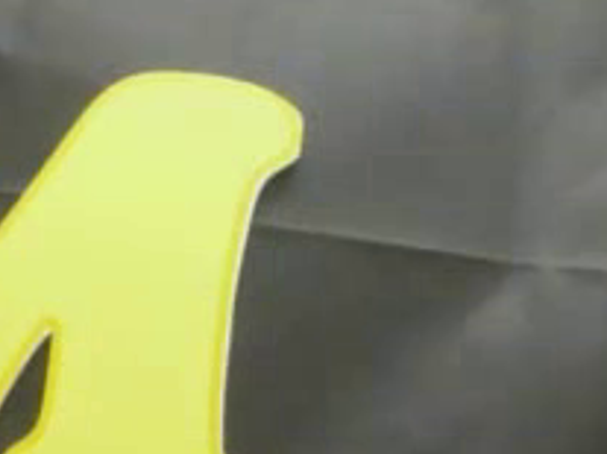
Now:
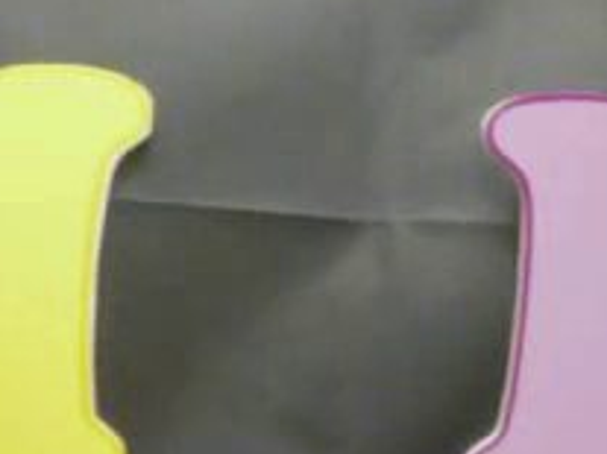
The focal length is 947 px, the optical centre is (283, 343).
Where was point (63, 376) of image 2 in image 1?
[189, 410]
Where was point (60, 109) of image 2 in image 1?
[202, 123]
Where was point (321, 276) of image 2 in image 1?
[464, 319]
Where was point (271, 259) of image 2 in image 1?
[413, 297]
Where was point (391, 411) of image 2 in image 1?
out of view
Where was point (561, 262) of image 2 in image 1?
out of view
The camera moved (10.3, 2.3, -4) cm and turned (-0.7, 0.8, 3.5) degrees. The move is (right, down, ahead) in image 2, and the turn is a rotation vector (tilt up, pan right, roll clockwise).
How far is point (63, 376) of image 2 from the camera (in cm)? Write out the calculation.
In image 1: (189, 410)
Lens distortion: too large to triangulate
Depth ≈ 76.7 cm
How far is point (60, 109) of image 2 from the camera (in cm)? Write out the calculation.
In image 1: (202, 123)
Lens distortion: too large to triangulate
Depth ≈ 77.6 cm
